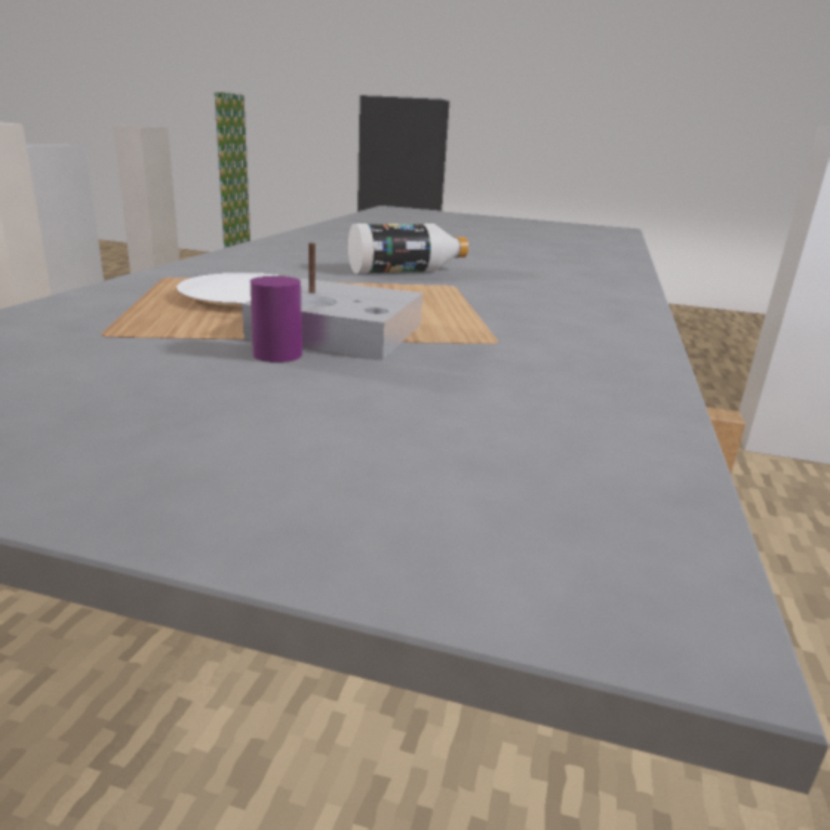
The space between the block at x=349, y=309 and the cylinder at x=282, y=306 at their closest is 4 mm.
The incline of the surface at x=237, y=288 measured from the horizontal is 2 deg.
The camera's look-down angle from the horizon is 24 deg.
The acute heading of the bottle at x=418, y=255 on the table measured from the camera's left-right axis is 22 deg.
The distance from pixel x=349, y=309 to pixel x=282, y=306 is 77 mm.
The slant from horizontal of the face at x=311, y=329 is 90 deg.
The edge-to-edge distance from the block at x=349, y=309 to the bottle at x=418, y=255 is 191 mm.
